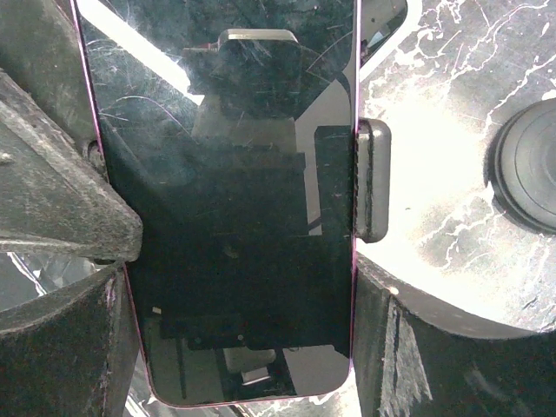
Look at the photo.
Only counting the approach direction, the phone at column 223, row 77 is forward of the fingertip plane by 6 millimetres.
